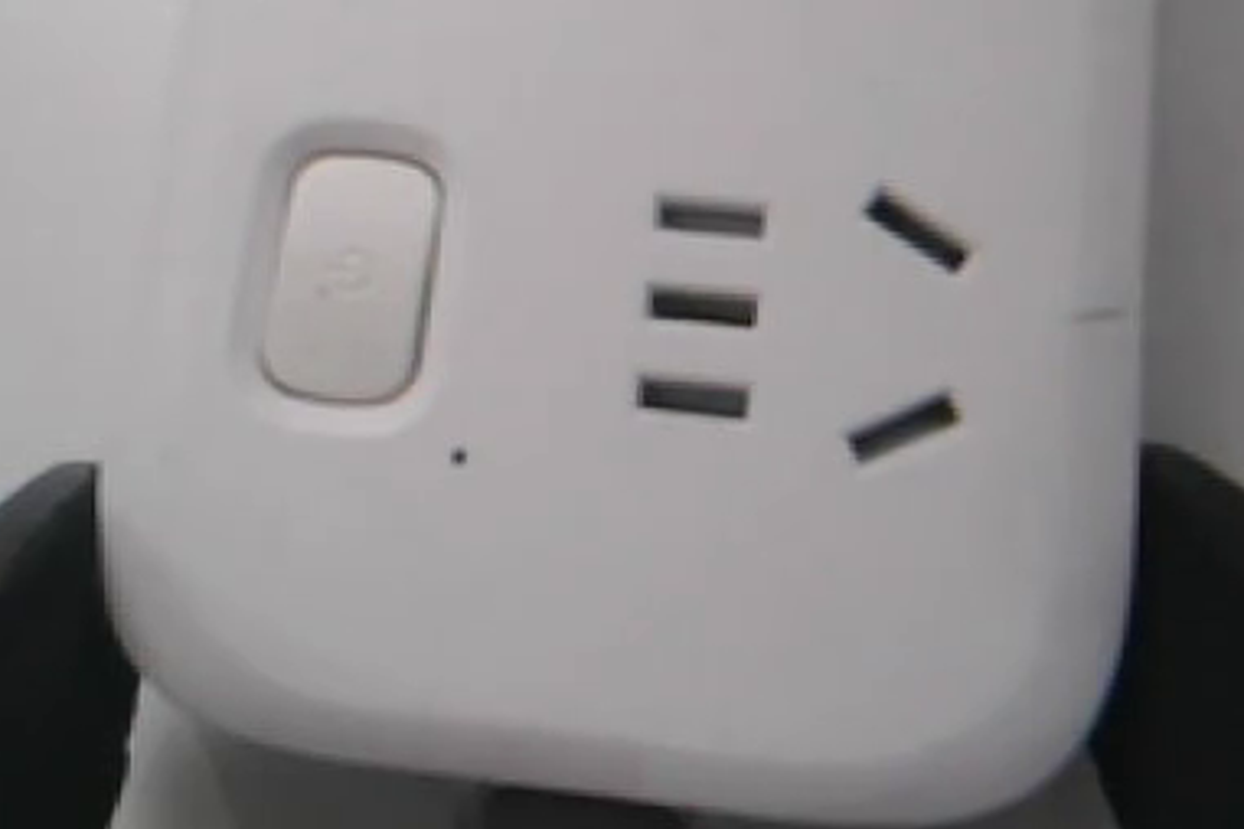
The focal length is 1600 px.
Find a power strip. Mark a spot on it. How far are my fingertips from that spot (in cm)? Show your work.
Where the fingertips would meet: pixel (617, 636), depth ≈ 12.0 cm
Power strip: pixel (635, 386), depth ≈ 10.9 cm
Forward = object depth − fingertip depth = 10.9 − 12.0 = -1.1 cm
Right of the fingertips ≈ 0.1 cm
Down from the fingertips ≈ -2.0 cm
Straight-line distance = √(forward² + right² + down²) = √((-1.1)² + 0.1² + (-2.0)²) = 2.3 cm
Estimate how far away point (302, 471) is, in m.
0.110
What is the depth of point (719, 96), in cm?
11.3
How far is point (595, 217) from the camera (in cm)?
11.2
